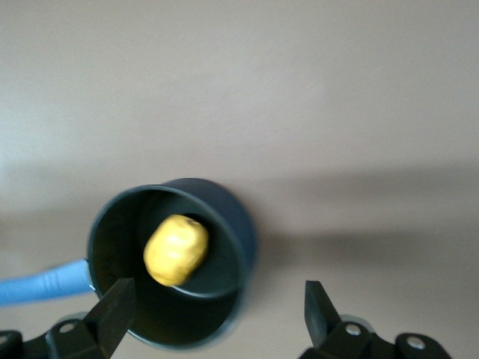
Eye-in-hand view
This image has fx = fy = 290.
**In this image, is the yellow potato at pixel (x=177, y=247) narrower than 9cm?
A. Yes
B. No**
A

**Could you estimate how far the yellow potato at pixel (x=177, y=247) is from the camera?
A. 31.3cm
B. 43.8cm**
A

